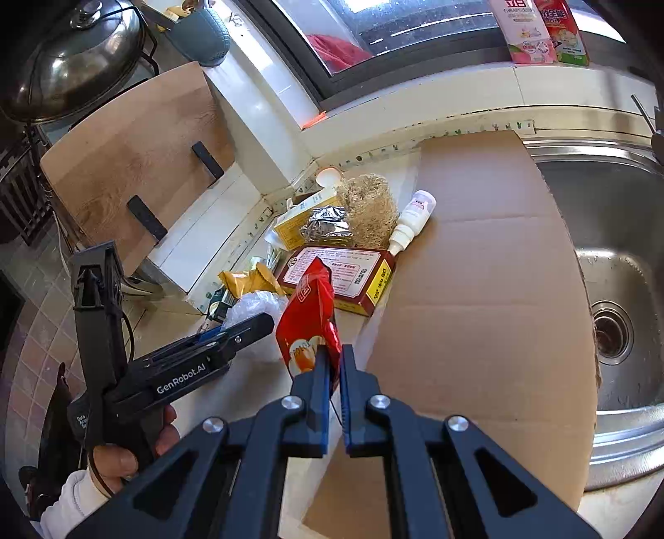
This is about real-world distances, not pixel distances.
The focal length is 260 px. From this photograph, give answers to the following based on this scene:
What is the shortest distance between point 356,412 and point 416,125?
452mm

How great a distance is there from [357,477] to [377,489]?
0.016 m

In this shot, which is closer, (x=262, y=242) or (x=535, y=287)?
(x=535, y=287)

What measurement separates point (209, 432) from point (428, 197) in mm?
239

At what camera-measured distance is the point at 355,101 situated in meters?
0.418

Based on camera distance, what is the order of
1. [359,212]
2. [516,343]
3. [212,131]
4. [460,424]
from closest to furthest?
[460,424]
[516,343]
[359,212]
[212,131]

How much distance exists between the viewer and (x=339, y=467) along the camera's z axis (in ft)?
0.431

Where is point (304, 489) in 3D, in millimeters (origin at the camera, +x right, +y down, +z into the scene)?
(-20, 144, 135)

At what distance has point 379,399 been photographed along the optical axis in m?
0.079

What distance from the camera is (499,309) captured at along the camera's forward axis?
14.5 centimetres

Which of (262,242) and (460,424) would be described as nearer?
(460,424)

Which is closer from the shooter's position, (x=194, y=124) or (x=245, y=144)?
(x=194, y=124)

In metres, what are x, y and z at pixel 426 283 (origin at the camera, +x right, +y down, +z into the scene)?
(0.074, -0.002, 0.193)

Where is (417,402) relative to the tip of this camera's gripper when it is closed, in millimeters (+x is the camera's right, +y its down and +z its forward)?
(50, 35, 9)

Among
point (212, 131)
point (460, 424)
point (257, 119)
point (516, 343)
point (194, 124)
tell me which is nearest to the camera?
point (460, 424)

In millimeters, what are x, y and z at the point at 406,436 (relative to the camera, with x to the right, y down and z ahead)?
(21, 44, 62)

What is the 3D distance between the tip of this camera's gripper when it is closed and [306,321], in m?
0.023

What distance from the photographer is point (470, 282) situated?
172 millimetres

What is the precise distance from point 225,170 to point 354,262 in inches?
13.39

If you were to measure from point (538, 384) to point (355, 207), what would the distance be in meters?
0.186

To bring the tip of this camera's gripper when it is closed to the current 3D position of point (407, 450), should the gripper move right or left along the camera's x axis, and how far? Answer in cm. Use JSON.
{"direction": "right", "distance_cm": 1.9}

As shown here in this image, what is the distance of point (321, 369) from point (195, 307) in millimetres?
354

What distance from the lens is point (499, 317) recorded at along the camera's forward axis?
14.2 cm

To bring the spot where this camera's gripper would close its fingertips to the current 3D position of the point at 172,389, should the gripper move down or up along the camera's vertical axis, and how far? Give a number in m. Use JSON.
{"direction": "down", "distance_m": 0.020}

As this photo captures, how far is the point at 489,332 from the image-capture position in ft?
0.460

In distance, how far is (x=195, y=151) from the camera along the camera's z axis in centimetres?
32.4

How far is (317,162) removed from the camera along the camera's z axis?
1.619ft
